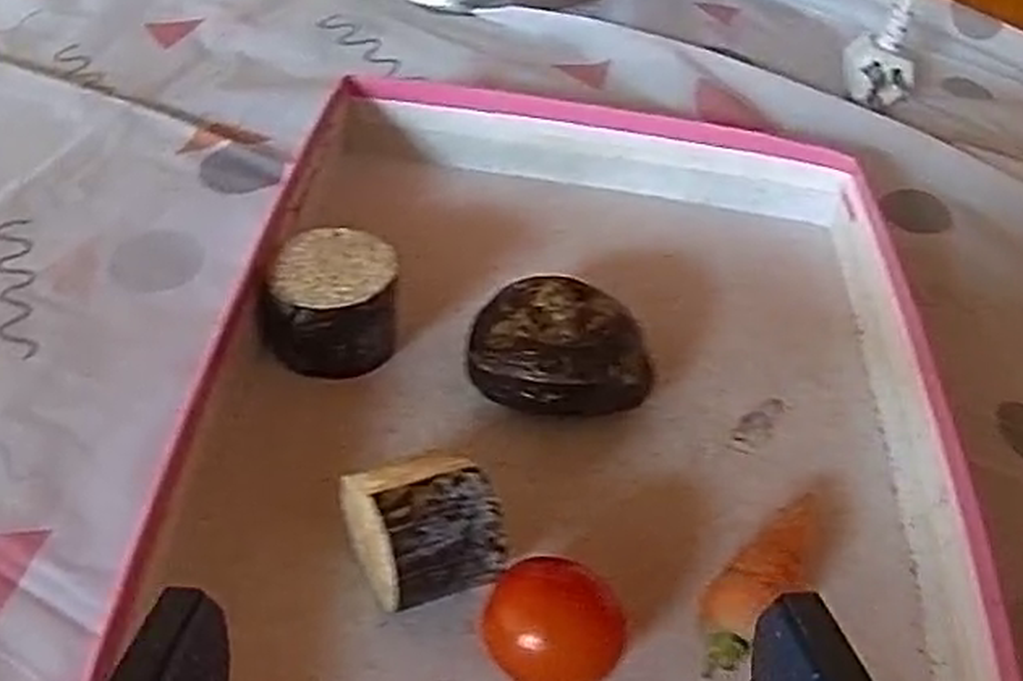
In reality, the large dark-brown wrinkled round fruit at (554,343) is 1.8 inches wide.
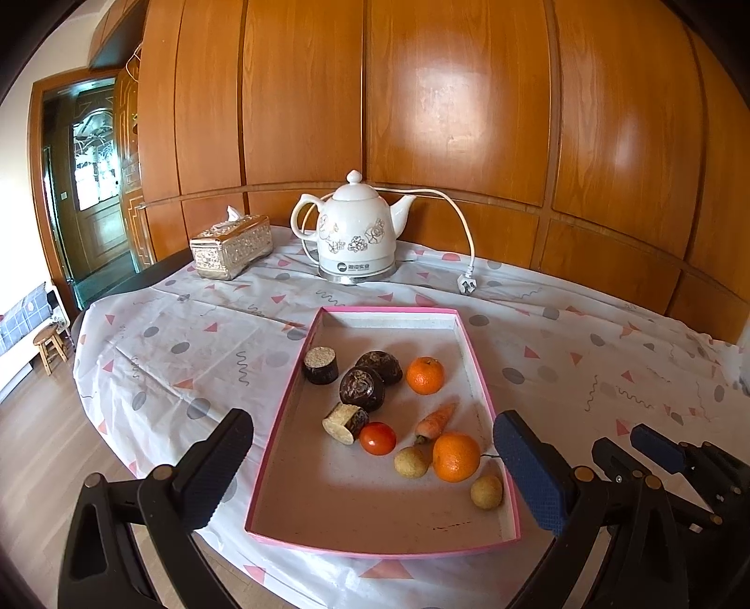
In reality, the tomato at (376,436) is 1.2 inches wide.
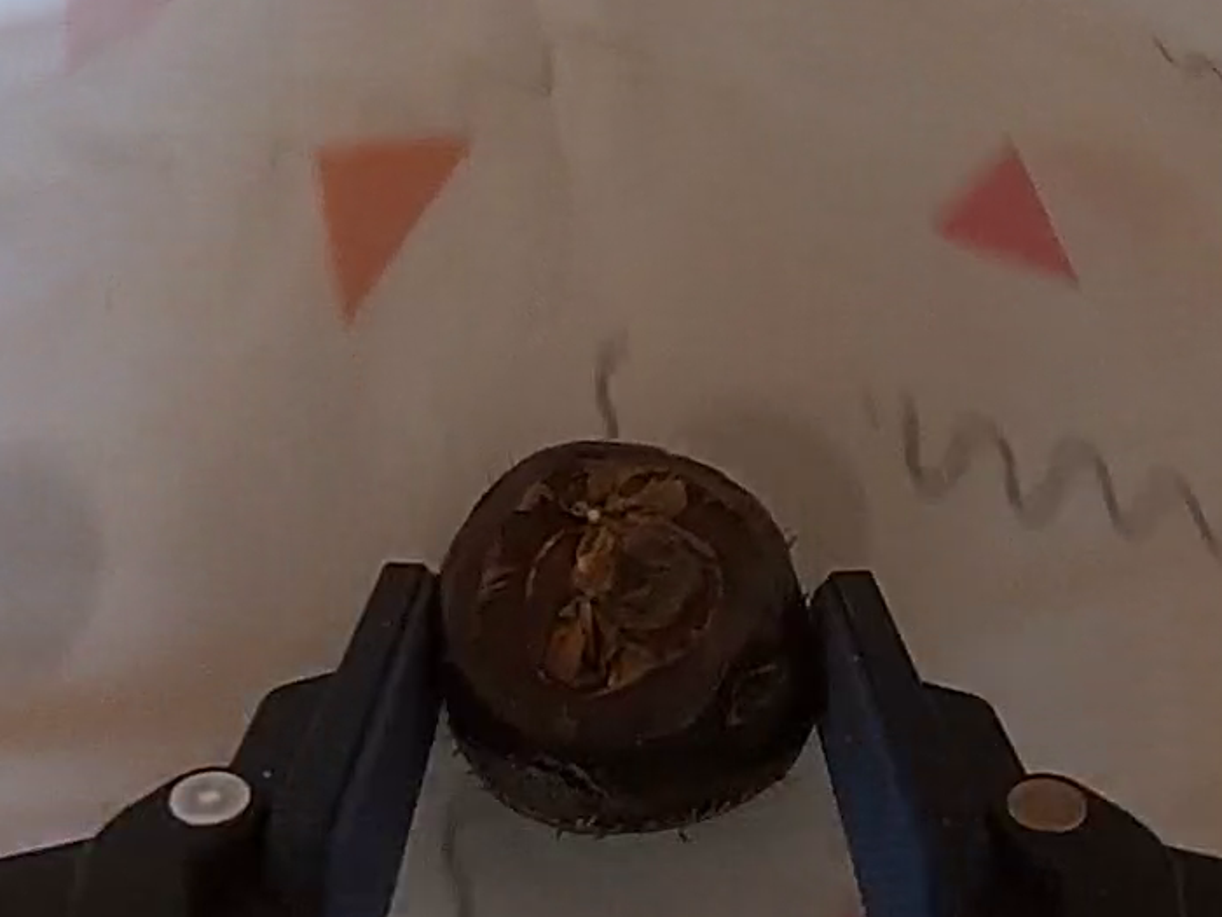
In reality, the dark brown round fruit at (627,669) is 1.4 inches wide.
